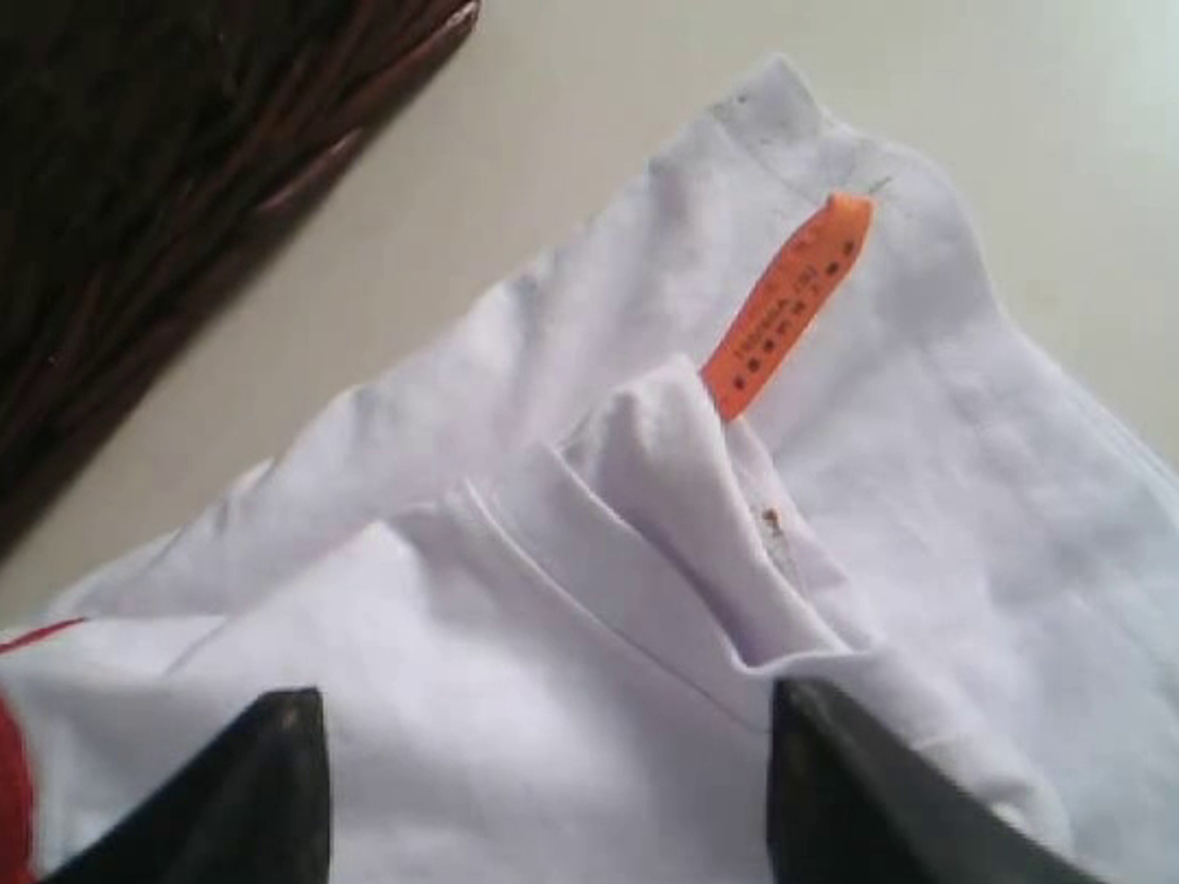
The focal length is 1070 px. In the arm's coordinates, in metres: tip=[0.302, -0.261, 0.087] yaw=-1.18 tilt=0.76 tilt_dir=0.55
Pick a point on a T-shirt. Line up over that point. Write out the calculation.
T-shirt: pixel (494, 741)
Where the gripper would land: (612, 821)
Error right in the image ≈ -0.021 m
Error up in the image ≈ 0.014 m
Image right, in the arm's axes = (cos(yaw), sin(yaw)) = (cos(-1.18), sin(-1.18)) = (0.381, -0.925)
Image up, in the arm's axes = (-sin(yaw), cos(yaw)) = (0.925, 0.381)
Move = error right · image right + error up · image up = -0.021 · (0.381, -0.925) + 0.014 · (0.925, 0.381) = (0.005, 0.025) m
New position = tip + move = (0.302, -0.261) + (0.005, 0.025) = (0.307, -0.236) m
Length of the move = √(0.005² + 0.025²) = 0.025 m
Already lined up (within 0.02 m)? 0.025 ≥ 0.02, so no
